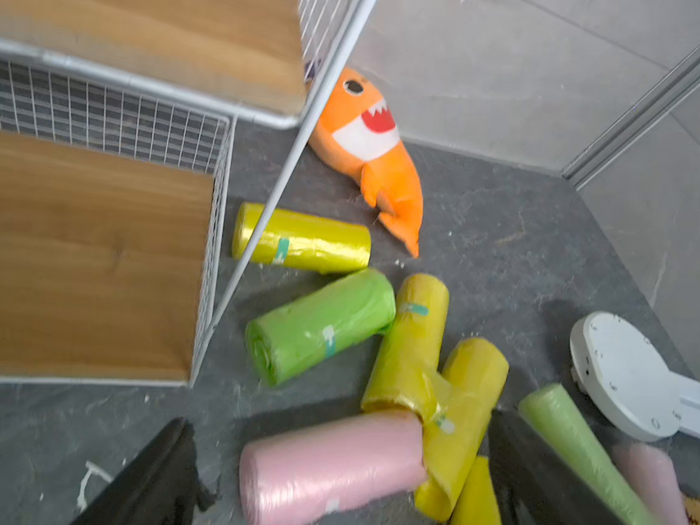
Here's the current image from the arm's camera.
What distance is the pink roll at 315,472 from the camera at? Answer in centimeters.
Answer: The pink roll at 315,472 sits about 27.1 centimeters away.
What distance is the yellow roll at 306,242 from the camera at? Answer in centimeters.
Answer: The yellow roll at 306,242 sits about 38.4 centimeters away.
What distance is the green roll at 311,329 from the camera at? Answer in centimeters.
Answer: The green roll at 311,329 sits about 32.4 centimeters away.
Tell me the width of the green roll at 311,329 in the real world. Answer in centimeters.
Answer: It measures about 4.9 centimeters.
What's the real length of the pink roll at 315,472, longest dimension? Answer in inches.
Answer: Around 5.2 inches, longest side.
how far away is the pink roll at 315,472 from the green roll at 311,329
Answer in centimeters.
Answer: Somewhere around 9.2 centimeters.
